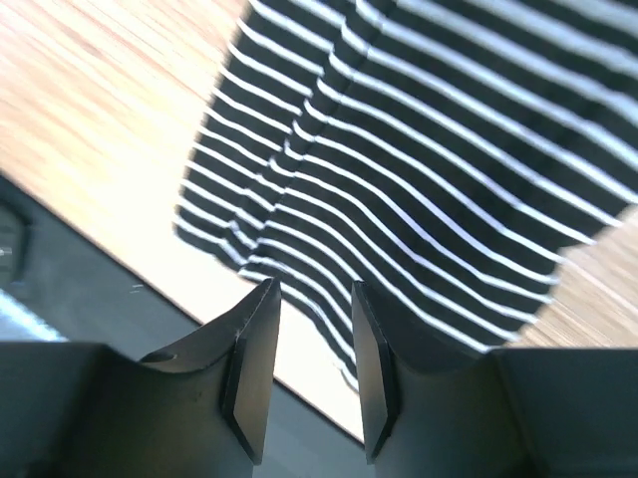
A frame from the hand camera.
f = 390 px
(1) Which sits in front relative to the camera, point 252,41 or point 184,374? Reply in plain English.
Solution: Between point 252,41 and point 184,374, the lens is nearest to point 184,374.
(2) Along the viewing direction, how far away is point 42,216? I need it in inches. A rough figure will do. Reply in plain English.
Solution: Along the camera's viewing axis, point 42,216 is 10 inches out.
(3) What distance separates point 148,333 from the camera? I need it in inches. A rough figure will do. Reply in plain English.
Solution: In this image, the depth of point 148,333 is roughly 11 inches.
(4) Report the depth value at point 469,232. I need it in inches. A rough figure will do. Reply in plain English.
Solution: The range from the camera to point 469,232 is 6 inches.
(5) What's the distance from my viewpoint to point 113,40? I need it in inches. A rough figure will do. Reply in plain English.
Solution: Point 113,40 is at a depth of 7 inches.
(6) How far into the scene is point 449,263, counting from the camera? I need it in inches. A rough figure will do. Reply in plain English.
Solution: The camera's distance to point 449,263 comes out to 6 inches.
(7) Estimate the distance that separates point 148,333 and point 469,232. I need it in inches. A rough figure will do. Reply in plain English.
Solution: Measured in 3D, the distance from point 148,333 to point 469,232 is 9 inches.
